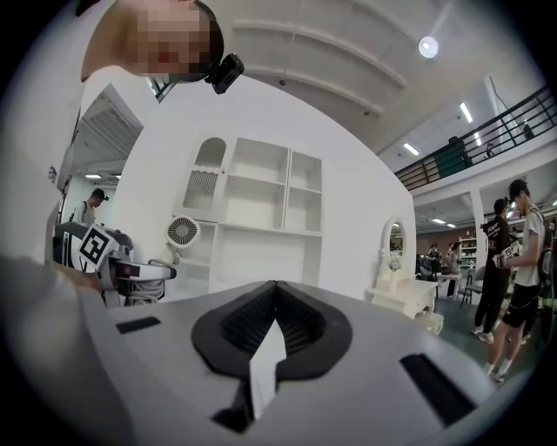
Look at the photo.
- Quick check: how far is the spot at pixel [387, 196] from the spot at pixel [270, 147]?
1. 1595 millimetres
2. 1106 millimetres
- 1. 1595 millimetres
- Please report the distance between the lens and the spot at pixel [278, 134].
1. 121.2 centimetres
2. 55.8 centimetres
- 1. 121.2 centimetres
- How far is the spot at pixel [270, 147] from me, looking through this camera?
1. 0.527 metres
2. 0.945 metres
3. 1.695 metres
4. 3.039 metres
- 2. 0.945 metres
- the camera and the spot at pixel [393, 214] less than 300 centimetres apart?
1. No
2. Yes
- 2. Yes
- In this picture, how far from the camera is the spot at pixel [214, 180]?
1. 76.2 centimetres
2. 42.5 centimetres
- 1. 76.2 centimetres
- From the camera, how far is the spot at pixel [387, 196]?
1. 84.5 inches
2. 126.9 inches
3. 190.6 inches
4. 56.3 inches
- 4. 56.3 inches
